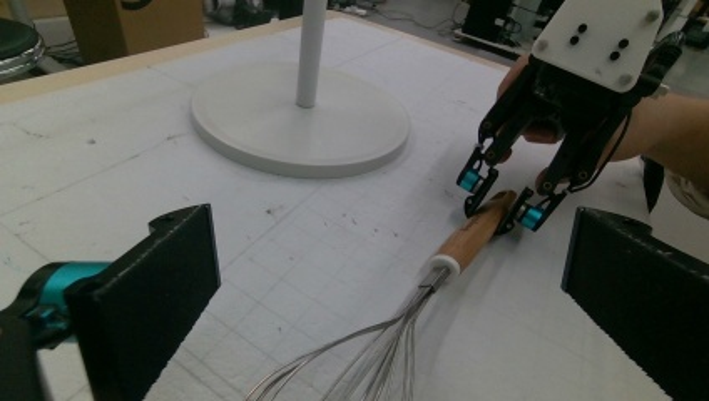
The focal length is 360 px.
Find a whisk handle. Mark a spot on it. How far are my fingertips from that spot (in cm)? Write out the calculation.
Where the fingertips would meet: pixel (387, 221), depth ≈ 11.2 cm
Whisk handle: pixel (469, 238), depth ≈ 23.4 cm
Ahead = object depth − fingertip depth = 23.4 − 11.2 = 12.2 cm
Right of the fingertips ≈ 6.5 cm
Down from the fingertips ≈ 1.8 cm
Distance = √(ahead² + right² + down²) = √(12.2² + 6.5² + 1.8²) = 13.9 cm
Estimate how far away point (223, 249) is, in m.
0.21
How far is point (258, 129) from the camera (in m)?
0.31
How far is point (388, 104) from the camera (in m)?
0.39
